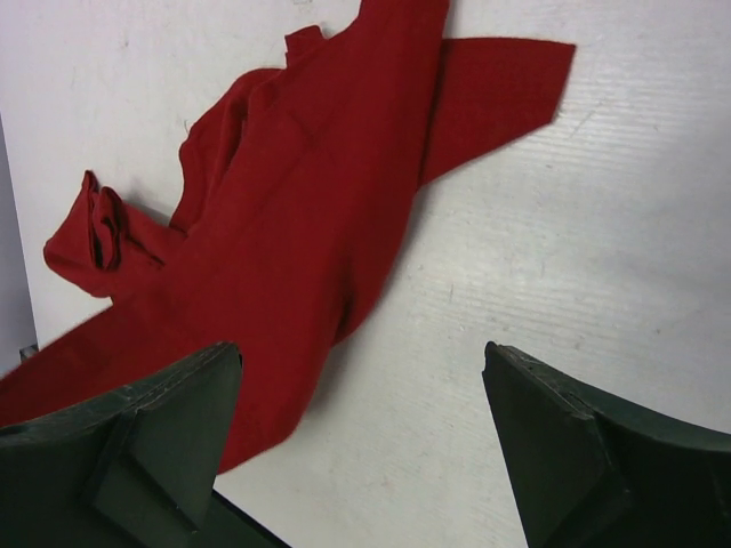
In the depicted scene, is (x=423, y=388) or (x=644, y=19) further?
(x=423, y=388)

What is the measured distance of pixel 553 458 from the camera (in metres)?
0.093

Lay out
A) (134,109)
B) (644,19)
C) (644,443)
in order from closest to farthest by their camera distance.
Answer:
(644,443) < (644,19) < (134,109)

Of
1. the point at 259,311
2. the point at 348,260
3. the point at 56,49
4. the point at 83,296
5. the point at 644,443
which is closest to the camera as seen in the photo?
the point at 644,443

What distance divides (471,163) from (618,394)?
13.6cm

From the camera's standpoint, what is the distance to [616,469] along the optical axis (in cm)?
7.0

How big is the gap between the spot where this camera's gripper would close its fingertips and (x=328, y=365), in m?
0.186

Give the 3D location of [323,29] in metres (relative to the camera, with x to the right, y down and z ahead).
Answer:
(-0.023, -0.145, 0.266)

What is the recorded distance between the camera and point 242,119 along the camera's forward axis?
0.971 ft

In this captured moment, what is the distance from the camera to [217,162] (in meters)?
0.311

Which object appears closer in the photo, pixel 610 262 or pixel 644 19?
pixel 644 19

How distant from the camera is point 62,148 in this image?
480 mm

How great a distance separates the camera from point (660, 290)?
199 mm

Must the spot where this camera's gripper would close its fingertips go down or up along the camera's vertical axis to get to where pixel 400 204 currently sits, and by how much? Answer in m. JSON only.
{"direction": "up", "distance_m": 0.056}

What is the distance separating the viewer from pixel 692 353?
0.647 feet

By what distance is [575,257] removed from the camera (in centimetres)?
21.6

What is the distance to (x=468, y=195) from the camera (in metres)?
0.239

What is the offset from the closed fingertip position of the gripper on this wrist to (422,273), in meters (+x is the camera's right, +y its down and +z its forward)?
(0.038, -0.018, 0.116)

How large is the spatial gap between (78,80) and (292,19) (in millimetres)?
282

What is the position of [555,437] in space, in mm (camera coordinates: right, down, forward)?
(40, 34, 92)

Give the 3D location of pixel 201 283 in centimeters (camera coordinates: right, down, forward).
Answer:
(-11.9, 0.8, 33.0)

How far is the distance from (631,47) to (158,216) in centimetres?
37.4

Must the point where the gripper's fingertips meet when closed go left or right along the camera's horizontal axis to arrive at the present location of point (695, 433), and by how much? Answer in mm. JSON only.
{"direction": "right", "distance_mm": 55}

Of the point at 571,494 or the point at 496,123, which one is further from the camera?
the point at 496,123

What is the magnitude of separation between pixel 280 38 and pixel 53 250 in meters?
0.353

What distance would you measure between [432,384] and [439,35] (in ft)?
0.640

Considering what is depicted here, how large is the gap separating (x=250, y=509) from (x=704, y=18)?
479mm
